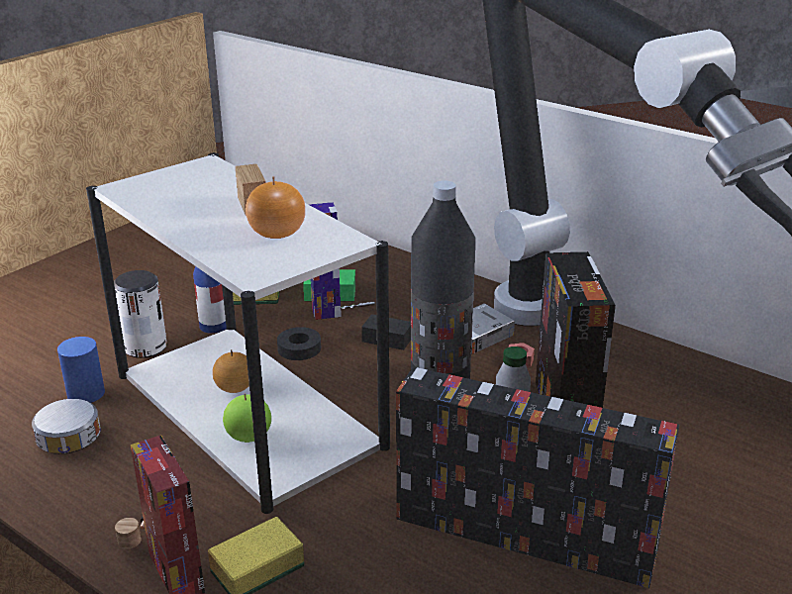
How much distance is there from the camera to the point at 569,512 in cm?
106.6

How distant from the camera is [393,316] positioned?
5.224ft

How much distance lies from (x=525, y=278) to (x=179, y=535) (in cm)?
73.8

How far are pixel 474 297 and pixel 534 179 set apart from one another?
255 millimetres

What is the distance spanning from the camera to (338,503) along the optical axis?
3.929 feet

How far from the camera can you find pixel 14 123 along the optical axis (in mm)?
1648

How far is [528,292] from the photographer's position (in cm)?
155.4

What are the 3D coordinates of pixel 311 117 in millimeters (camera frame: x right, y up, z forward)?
(-165, 350, 1887)

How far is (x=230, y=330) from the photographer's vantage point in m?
1.53

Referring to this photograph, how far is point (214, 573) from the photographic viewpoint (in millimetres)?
1089

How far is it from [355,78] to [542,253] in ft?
1.70

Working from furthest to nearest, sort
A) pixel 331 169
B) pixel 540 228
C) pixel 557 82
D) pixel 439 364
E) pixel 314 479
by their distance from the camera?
pixel 557 82 → pixel 331 169 → pixel 540 228 → pixel 439 364 → pixel 314 479

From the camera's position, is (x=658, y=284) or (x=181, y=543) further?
(x=658, y=284)

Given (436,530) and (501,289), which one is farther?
(501,289)

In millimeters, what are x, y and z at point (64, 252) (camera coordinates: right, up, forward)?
(-615, 82, 1798)

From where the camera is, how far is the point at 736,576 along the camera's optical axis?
1089 mm

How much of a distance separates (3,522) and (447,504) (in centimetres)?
53.9

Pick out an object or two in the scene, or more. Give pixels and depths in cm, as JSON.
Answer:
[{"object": "box", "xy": [534, 473], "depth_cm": 105.9}, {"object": "bottle", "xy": [209, 302], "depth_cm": 152.0}]
